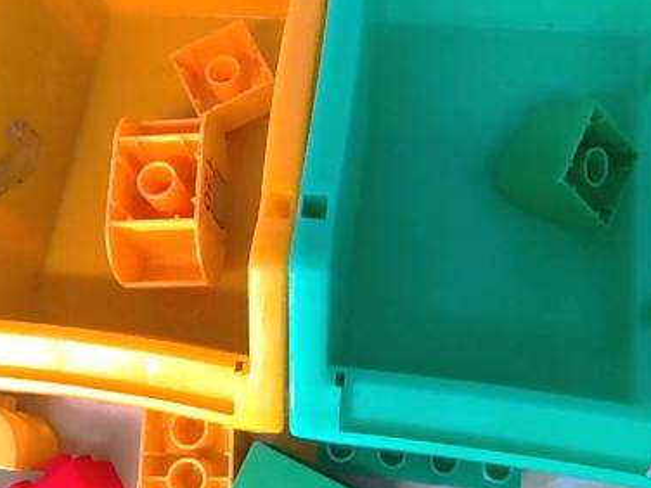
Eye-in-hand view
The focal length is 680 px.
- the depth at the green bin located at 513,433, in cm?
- 19.5 centimetres
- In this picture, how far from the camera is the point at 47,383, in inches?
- 8.4 inches
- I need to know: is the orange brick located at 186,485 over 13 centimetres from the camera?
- Yes
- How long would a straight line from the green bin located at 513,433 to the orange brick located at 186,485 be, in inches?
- 4.2 inches
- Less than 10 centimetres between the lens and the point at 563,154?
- No
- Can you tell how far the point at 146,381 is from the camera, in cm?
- 21.0 centimetres
